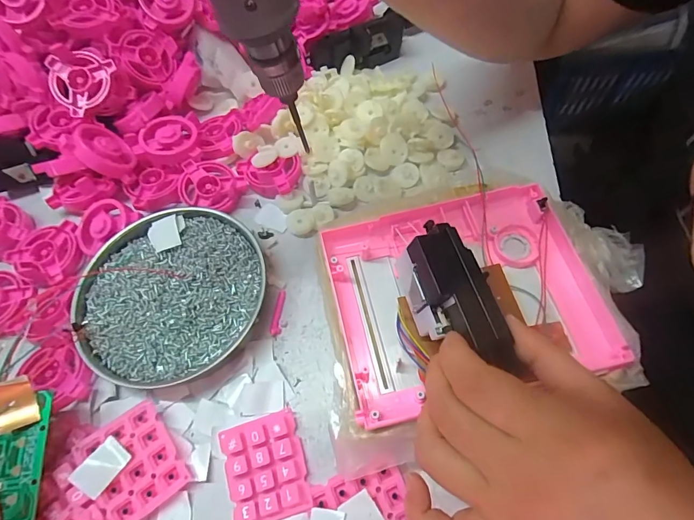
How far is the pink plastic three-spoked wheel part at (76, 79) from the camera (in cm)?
33.8
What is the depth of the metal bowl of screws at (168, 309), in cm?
29.5
